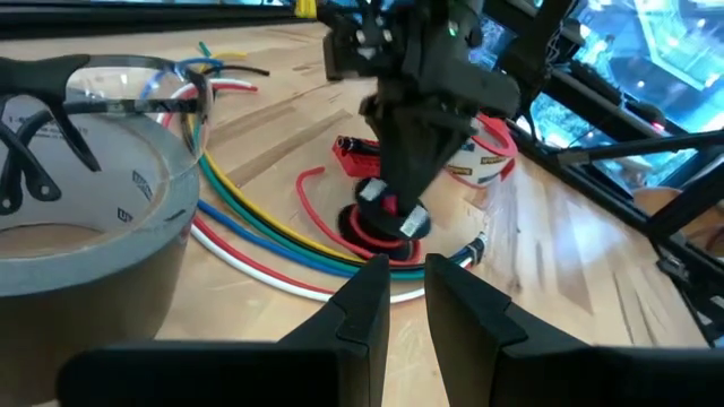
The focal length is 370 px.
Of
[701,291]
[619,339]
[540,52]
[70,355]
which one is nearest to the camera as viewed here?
[70,355]

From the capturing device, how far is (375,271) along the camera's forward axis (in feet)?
0.287

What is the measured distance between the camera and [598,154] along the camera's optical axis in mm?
626

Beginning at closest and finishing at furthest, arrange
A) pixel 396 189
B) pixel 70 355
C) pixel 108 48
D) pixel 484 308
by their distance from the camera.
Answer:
1. pixel 484 308
2. pixel 70 355
3. pixel 396 189
4. pixel 108 48

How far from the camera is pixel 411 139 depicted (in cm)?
25.3

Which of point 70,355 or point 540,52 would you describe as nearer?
point 70,355

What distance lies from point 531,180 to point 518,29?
1.843ft

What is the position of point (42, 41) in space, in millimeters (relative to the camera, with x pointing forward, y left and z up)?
(283, 252, 130)

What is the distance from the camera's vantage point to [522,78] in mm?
602

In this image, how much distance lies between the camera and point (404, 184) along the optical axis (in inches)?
10.59

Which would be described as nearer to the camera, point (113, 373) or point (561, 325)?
point (113, 373)

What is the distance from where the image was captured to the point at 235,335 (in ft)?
0.621

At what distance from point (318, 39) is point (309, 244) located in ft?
1.532

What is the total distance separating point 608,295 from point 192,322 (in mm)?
436

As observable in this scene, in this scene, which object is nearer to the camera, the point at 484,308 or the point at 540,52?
the point at 484,308

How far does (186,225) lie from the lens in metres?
0.135

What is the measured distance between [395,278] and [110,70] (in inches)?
8.31

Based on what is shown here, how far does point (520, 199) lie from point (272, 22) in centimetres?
45.0

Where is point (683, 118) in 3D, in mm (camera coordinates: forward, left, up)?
(2821, -2478, 693)

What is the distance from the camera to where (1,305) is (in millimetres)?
94

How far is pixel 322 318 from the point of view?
6.6cm

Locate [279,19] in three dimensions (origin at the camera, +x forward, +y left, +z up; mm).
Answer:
(571, 134, 294)

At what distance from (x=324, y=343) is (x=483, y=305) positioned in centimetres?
3.1
